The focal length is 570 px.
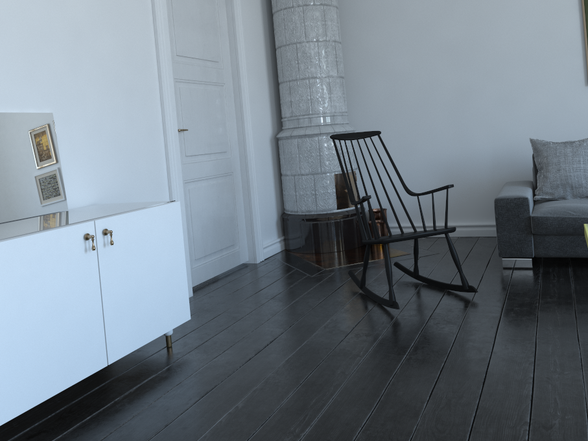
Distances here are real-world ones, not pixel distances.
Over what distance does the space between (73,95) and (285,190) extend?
2414 mm

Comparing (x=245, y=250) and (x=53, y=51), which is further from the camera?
(x=245, y=250)

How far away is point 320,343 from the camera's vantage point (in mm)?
2865

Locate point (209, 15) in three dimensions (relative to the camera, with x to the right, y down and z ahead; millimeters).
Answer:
(-661, -1593, 4308)

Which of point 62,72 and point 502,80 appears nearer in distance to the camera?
point 62,72

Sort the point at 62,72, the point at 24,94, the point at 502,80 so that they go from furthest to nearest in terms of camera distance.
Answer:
the point at 502,80 → the point at 62,72 → the point at 24,94

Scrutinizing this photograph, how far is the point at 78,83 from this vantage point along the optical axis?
304 centimetres

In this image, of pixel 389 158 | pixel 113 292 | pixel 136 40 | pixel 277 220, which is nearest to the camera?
pixel 113 292

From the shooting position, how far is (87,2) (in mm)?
3085

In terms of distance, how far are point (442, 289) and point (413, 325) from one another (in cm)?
67

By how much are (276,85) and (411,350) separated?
10.6 feet

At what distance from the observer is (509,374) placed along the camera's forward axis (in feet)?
7.66

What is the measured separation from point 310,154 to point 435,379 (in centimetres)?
281

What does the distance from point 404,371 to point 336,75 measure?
309cm

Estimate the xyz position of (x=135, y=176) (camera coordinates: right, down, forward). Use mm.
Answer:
(-964, -270, 3463)

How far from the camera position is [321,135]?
4.84 metres

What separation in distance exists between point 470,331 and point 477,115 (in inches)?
103

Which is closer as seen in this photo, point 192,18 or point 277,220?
point 192,18

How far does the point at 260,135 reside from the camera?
494cm

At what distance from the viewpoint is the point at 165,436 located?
6.94 ft

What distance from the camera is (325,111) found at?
4.87 metres

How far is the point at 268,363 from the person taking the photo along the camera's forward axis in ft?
8.78

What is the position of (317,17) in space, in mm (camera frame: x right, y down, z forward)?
(207, -1741, 4753)
